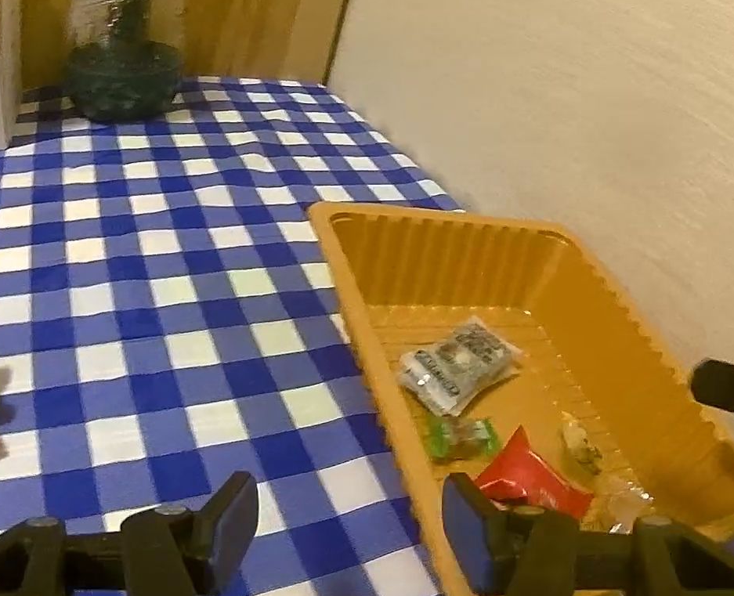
distance camera the spot at pixel (723, 224) 13.4 in
distance camera the spot at pixel (36, 22) 20.1 in
distance camera the spot at pixel (309, 429) 12.2 in
distance camera the spot at pixel (5, 366) 11.2 in
distance camera the spot at pixel (51, 279) 13.7 in
distance camera the spot at pixel (146, 526) 3.5 in
Quick one: depth of the spot at pixel (348, 467)? 11.7 in
